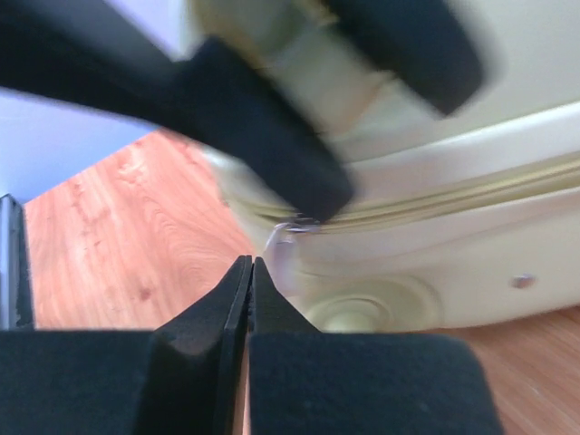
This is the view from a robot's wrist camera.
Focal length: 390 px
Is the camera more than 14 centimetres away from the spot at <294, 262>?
Yes.

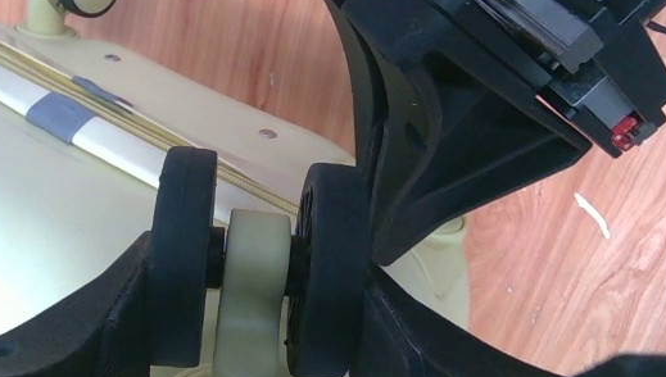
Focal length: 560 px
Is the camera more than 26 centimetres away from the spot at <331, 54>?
Yes.

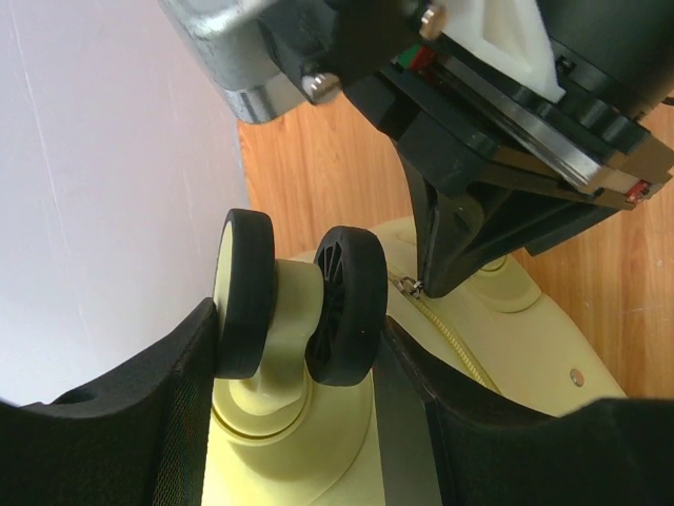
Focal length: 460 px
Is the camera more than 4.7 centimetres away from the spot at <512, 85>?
Yes.

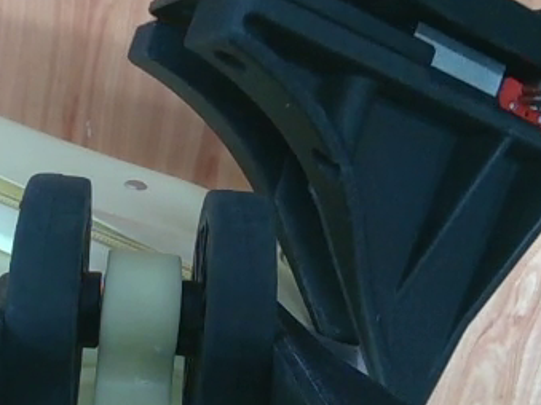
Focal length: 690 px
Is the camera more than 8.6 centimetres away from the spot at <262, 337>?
Yes.

